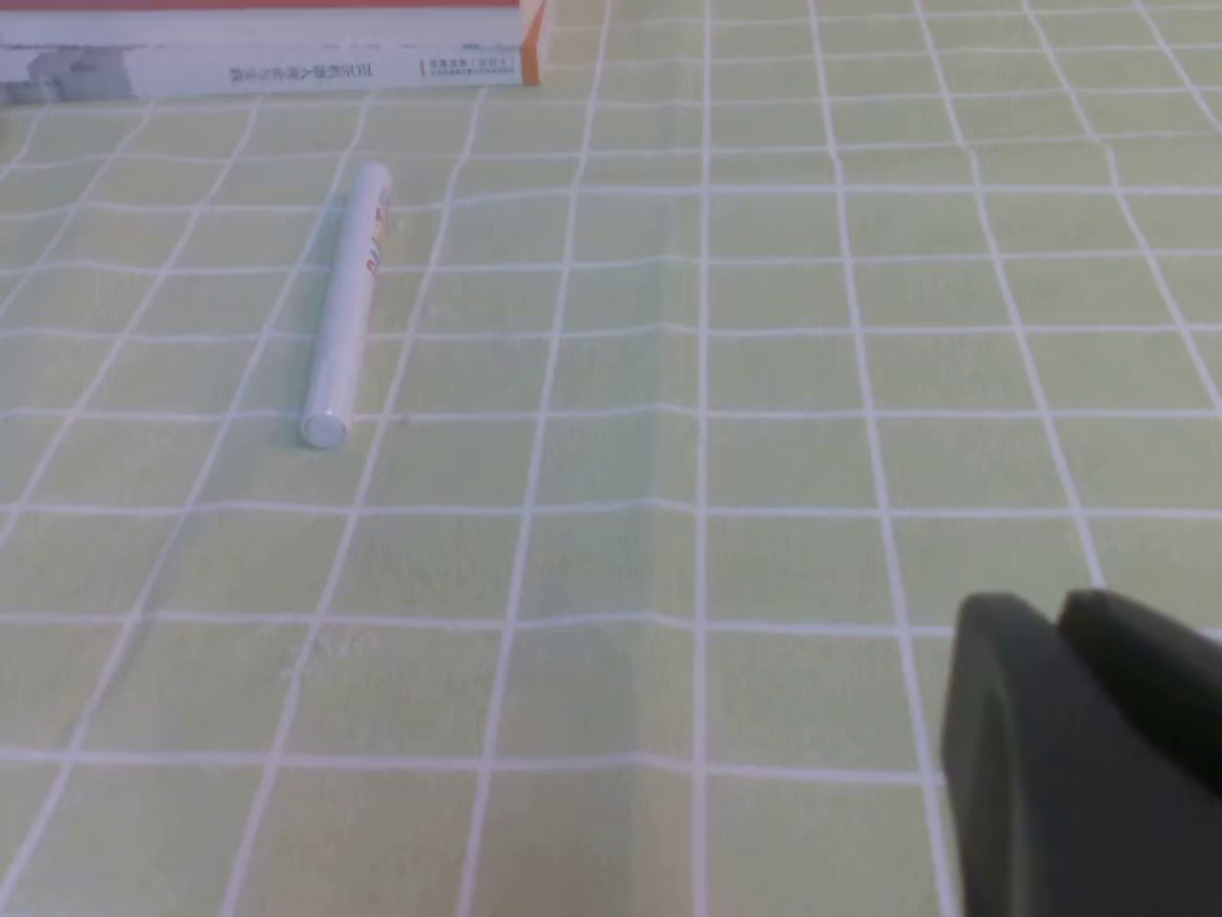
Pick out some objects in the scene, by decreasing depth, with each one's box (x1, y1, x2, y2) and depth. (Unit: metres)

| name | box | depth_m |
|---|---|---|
| white and red box | [0, 0, 544, 103] | 0.501 |
| white marker pen | [300, 162, 391, 449] | 0.328 |

